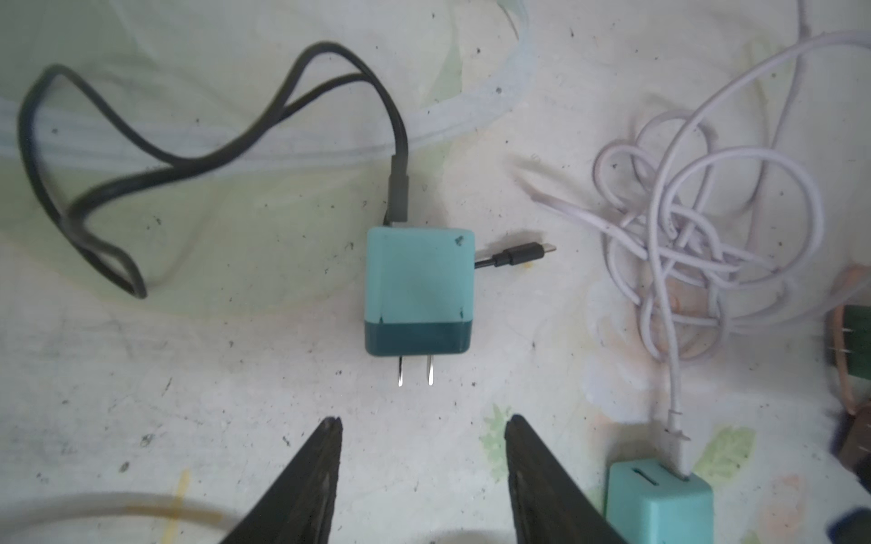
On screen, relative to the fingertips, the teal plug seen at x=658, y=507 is lower.
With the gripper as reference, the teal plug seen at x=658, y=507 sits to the right.
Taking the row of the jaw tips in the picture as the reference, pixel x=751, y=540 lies below it.
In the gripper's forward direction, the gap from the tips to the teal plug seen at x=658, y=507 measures 1.5 centimeters.
